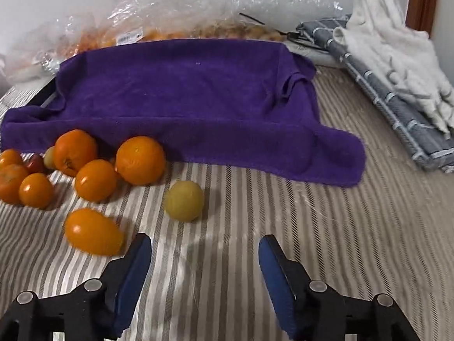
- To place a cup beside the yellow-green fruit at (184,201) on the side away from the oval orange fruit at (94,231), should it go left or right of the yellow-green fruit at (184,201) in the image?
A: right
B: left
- A: right
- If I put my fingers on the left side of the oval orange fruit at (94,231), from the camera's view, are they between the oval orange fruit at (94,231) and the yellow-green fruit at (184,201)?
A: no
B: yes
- A: no
